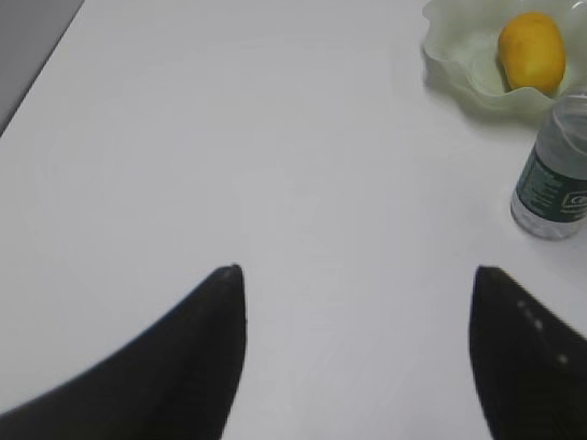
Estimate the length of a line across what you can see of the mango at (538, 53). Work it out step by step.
True size ≈ 6.4 cm
Edges: (499, 53), (565, 53)
Size in the image = 565 - 499 = 66 px
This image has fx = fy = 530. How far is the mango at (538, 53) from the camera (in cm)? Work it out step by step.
Depth = focal length · true size / size in the image = 530 · 6.4 / 66 = 51.4 cm
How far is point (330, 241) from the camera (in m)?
0.411
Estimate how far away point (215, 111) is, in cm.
50.8
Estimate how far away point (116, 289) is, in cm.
37.4
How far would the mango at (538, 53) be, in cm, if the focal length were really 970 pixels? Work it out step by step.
Depth = focal length · true size / size in the image = 970 · 6.4 / 66 = 94.1 cm
